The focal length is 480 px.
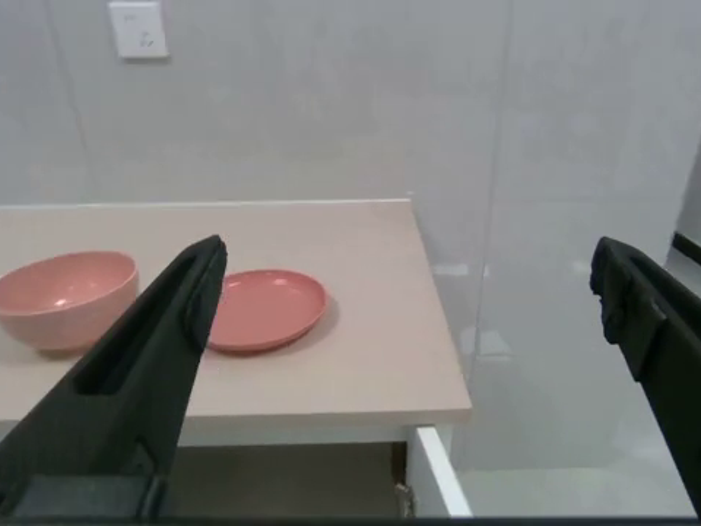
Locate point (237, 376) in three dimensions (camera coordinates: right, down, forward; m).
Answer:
(-0.112, 0.112, 0.476)

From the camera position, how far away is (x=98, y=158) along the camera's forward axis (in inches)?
36.35

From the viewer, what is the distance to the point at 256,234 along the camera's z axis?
79.6 centimetres

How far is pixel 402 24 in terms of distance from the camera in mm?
797

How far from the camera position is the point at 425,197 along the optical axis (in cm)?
95.4

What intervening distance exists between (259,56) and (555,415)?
3.722ft

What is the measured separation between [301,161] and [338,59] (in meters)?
0.20

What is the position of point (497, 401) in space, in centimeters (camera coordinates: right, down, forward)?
(38.7, 36.6, 123.7)

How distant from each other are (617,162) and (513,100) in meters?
0.26

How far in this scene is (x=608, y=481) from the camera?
1.16 m

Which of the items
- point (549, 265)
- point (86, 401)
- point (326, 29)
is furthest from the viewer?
point (549, 265)

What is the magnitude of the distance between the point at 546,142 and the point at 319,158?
0.44 metres

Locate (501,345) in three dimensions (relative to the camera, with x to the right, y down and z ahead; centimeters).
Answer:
(37.0, 20.4, 115.0)

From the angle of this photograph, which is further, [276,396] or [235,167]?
[235,167]

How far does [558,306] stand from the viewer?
109.3 centimetres

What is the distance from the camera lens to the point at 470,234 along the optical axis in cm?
99.5

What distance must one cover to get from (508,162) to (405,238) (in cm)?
31.5

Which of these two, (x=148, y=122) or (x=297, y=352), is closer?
(x=297, y=352)

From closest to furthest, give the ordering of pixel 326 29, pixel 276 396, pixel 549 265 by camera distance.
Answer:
pixel 276 396 < pixel 326 29 < pixel 549 265

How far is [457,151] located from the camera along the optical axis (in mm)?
904

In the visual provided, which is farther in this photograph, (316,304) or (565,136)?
(565,136)

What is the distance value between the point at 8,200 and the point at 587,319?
1.28 m

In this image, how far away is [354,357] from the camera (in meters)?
0.49
